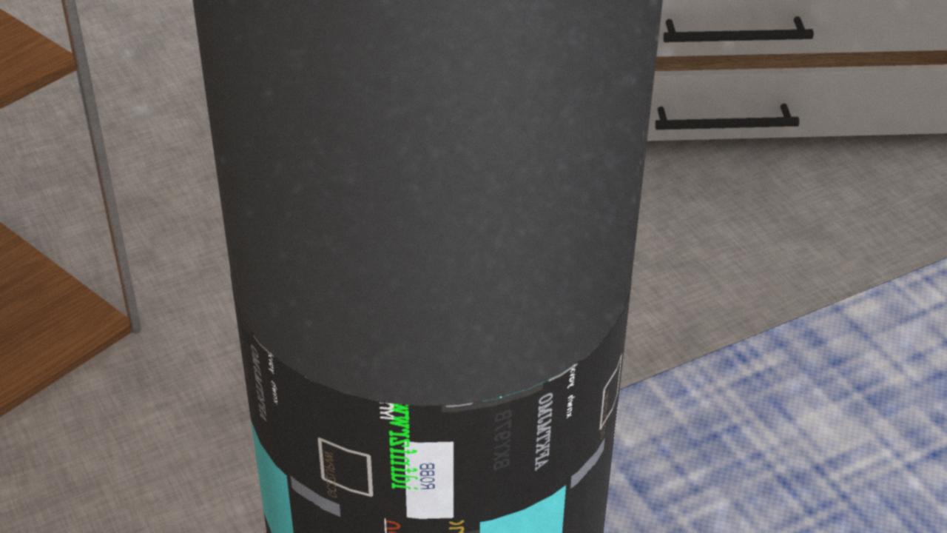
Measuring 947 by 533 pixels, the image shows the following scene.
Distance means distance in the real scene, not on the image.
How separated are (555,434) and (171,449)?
1076mm

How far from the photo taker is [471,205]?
0.821 feet

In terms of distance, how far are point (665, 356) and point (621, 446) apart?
955mm

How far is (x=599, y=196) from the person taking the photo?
0.27 m

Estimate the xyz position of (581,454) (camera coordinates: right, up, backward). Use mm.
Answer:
(24, -42, -316)

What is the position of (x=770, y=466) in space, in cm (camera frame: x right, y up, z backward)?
(9.8, -6.6, -47.4)

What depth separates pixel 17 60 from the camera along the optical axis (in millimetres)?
1226

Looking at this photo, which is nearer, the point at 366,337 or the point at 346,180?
the point at 346,180

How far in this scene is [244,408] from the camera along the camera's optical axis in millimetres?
1368

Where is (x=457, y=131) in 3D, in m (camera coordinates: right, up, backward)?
(-0.003, 0.023, -0.239)

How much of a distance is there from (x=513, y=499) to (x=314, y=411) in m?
0.05

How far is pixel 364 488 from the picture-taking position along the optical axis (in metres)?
0.30

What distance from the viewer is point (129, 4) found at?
1.90 m

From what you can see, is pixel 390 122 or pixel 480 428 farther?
pixel 480 428

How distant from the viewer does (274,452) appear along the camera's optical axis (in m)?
0.32

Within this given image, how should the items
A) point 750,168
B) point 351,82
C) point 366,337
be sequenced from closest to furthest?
1. point 351,82
2. point 366,337
3. point 750,168

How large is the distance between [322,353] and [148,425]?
1113mm

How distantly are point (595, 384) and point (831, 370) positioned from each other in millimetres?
226

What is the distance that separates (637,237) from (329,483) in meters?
1.27

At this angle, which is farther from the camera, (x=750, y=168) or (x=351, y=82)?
(x=750, y=168)

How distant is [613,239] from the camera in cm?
28.0

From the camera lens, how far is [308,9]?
23.3cm

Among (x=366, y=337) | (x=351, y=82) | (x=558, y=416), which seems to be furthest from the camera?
(x=558, y=416)
